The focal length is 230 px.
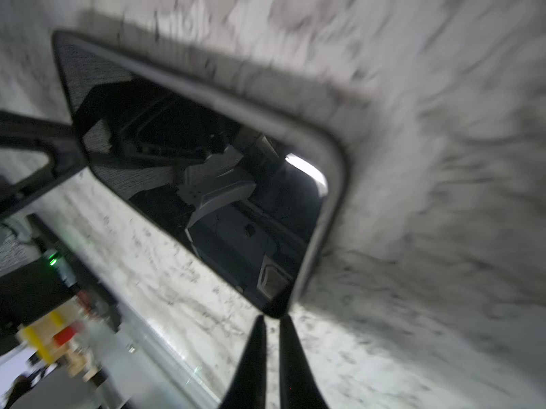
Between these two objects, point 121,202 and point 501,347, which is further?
point 121,202

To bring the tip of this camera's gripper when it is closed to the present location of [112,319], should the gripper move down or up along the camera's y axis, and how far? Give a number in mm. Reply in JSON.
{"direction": "down", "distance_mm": 82}

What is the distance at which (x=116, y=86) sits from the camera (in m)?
0.10

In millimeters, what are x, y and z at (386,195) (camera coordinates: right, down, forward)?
(30, -2, 61)

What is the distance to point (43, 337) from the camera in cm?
55.9

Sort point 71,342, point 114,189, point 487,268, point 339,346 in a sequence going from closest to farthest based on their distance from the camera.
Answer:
1. point 487,268
2. point 339,346
3. point 114,189
4. point 71,342

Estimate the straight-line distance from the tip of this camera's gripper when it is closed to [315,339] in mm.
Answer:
20

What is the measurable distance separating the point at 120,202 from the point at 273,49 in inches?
5.38

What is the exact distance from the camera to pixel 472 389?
0.07m

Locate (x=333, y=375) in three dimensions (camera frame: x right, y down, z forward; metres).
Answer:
(0.027, 0.070, 0.103)

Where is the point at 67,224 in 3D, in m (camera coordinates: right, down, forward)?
(-0.224, 0.020, 0.252)

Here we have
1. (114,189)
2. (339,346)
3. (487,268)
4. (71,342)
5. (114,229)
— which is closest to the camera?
(487,268)

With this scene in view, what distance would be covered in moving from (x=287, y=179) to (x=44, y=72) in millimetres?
168

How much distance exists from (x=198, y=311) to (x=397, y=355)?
0.12 m

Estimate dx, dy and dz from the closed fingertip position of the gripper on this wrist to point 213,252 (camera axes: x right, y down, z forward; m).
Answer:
(-0.028, -0.026, 0.016)

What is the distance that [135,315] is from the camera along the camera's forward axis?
242 mm

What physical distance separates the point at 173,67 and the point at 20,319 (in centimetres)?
34.8

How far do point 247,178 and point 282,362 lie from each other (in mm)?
57

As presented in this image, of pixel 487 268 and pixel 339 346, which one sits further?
pixel 339 346

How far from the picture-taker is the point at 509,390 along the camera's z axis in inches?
2.54

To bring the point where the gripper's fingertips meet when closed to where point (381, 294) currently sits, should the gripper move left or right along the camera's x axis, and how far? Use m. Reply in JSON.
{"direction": "right", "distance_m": 0.035}

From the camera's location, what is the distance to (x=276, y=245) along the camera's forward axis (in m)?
0.09

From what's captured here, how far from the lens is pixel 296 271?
8.8cm

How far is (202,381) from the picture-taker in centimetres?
20.6

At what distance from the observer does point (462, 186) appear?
5.1 cm

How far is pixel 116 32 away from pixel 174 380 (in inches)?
11.47

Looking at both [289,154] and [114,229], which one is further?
[114,229]
